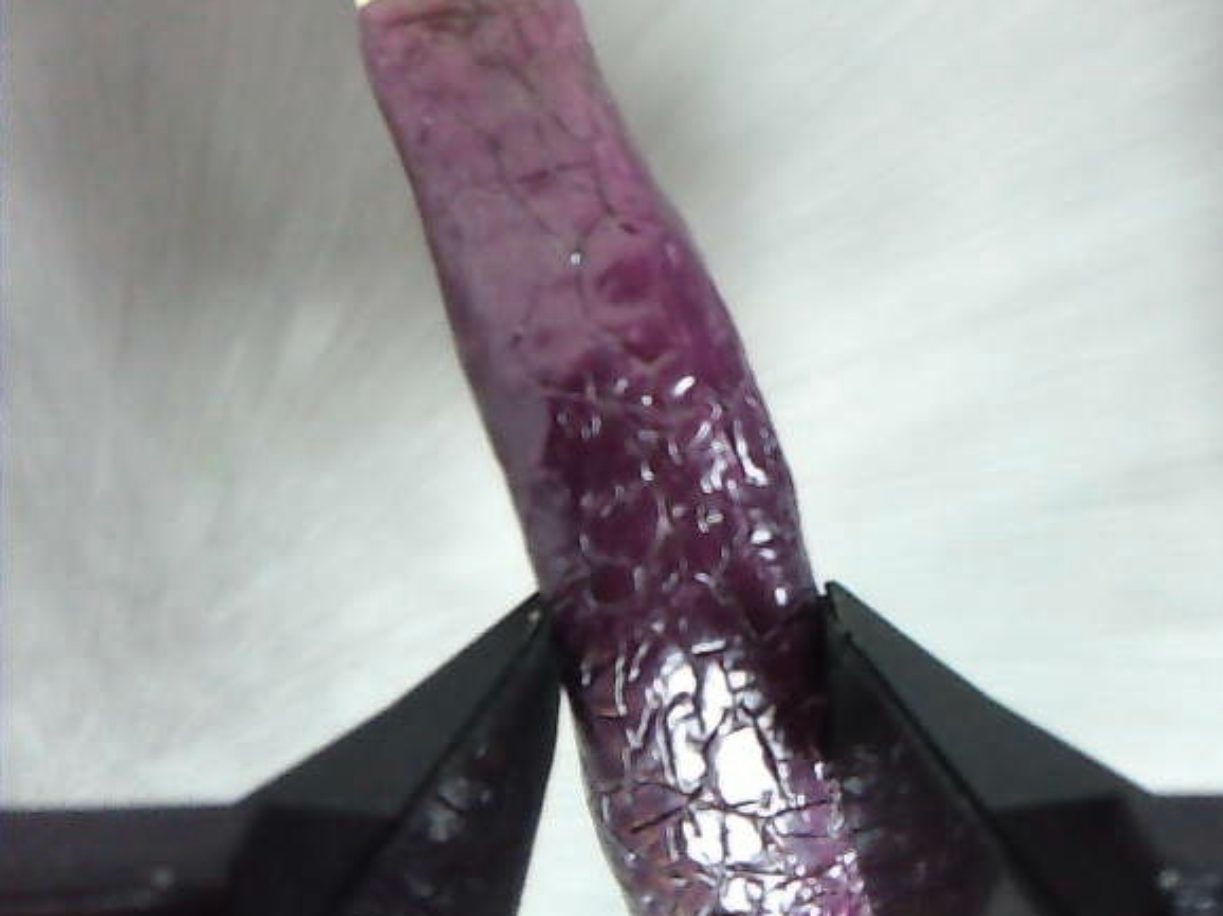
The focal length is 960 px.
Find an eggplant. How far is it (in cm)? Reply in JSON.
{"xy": [621, 405], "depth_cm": 10.8}
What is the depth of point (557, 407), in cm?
10.9
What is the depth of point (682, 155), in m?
0.221
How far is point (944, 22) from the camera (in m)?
0.232
